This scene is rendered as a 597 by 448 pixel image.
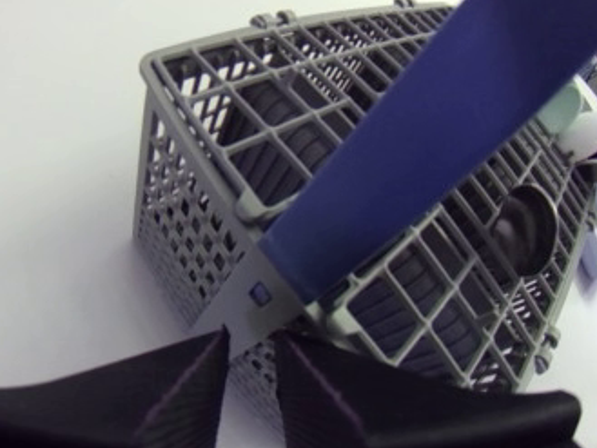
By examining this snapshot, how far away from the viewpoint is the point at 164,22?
289mm

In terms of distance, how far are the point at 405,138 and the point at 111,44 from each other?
27.2 cm

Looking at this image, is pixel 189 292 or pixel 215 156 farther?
pixel 189 292

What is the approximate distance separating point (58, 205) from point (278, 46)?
0.144 metres

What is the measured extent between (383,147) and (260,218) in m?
0.043

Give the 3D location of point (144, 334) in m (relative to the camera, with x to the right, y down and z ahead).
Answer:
(-0.073, 0.053, 0.182)

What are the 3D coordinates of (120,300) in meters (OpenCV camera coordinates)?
(-0.086, 0.037, 0.185)

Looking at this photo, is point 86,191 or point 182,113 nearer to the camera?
point 182,113

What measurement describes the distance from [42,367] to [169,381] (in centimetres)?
14.2

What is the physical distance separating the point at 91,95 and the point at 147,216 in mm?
125

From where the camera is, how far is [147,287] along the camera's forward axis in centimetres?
19.4

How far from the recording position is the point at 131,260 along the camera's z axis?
19.7 cm

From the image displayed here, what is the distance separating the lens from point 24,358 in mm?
152

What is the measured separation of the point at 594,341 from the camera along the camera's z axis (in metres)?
0.332

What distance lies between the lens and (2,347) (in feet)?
0.489

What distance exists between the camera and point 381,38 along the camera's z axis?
167 mm

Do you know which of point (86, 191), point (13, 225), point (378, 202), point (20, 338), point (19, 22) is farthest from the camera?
point (19, 22)

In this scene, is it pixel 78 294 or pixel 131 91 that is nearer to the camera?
pixel 78 294

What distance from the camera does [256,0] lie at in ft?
1.153

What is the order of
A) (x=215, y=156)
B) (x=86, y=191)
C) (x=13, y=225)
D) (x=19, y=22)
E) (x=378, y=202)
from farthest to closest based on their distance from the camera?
(x=19, y=22) > (x=86, y=191) > (x=13, y=225) > (x=215, y=156) > (x=378, y=202)

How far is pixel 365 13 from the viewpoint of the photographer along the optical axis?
0.548ft

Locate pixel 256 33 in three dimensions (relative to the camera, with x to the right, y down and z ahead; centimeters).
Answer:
(-1.3, -6.6, 13.1)
